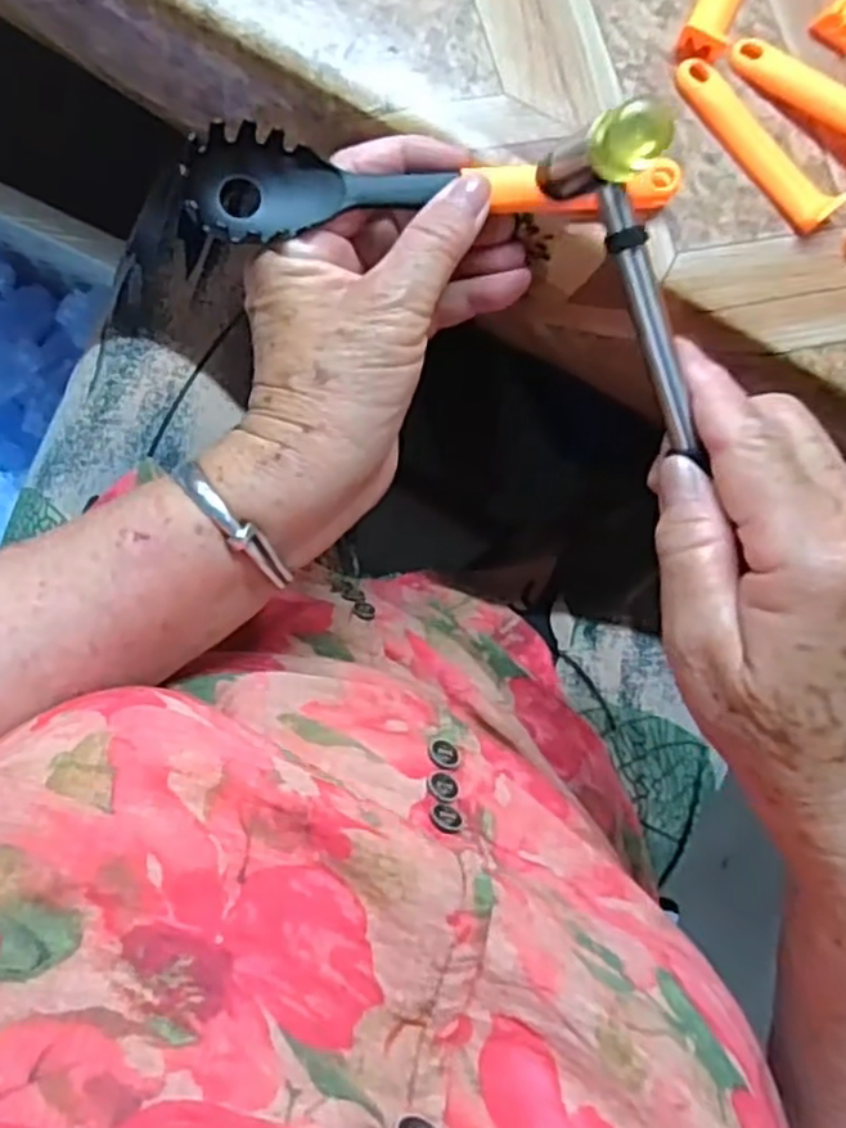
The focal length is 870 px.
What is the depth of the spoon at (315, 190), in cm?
29.3
